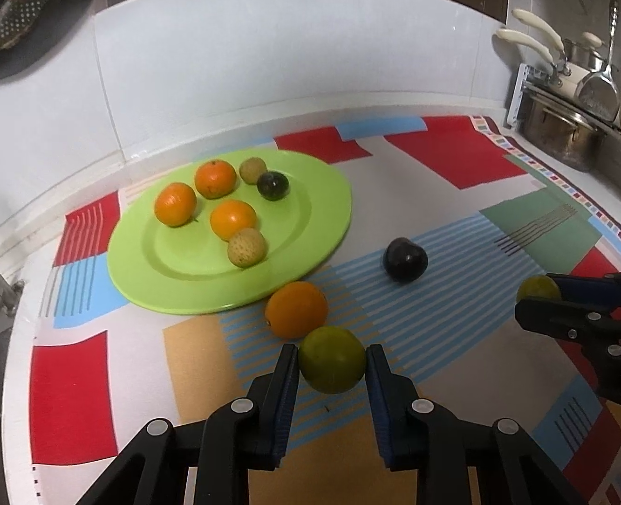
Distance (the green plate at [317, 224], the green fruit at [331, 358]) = 130 millimetres.
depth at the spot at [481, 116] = 439 millimetres.
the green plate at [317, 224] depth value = 214 millimetres.
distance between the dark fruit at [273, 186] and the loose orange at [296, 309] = 131 millimetres.
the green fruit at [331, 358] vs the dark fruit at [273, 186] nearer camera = The green fruit.
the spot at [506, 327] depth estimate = 154 millimetres.
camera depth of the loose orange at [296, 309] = 147 millimetres.
